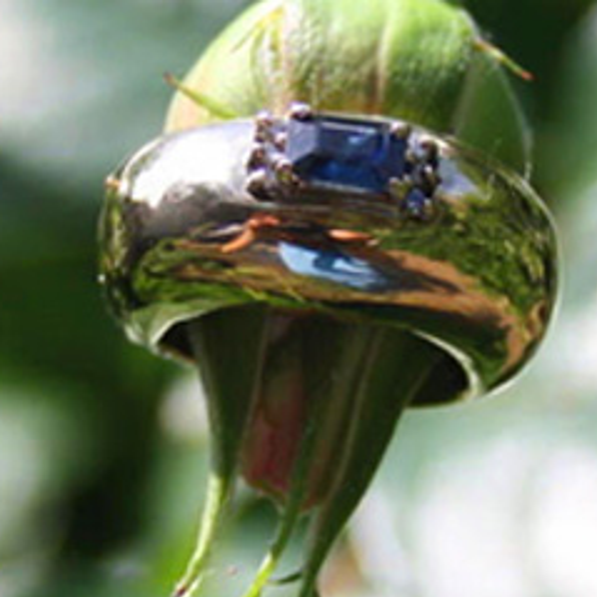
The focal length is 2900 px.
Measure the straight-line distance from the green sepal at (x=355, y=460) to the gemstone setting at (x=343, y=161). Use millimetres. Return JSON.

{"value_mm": 16}

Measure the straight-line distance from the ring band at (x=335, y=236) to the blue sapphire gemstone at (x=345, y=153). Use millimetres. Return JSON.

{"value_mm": 4}

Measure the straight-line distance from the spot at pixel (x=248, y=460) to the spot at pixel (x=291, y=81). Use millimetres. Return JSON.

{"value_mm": 19}

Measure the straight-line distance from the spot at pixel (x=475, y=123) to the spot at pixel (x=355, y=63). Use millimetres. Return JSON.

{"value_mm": 7}

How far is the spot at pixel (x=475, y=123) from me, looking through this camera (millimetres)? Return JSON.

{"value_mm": 144}

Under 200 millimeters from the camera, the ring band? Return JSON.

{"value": true}

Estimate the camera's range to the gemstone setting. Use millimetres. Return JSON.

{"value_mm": 132}

